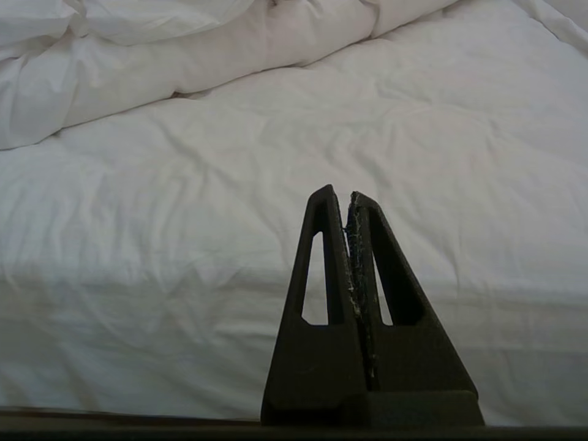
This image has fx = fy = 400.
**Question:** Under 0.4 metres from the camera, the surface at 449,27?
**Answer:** nope

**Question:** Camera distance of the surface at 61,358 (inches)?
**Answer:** 17 inches

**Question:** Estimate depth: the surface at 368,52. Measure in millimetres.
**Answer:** 687 millimetres

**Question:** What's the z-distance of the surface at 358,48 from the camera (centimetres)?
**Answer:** 70 centimetres

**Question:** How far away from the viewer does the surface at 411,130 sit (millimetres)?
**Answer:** 472 millimetres

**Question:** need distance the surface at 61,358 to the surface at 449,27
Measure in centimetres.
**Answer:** 83 centimetres

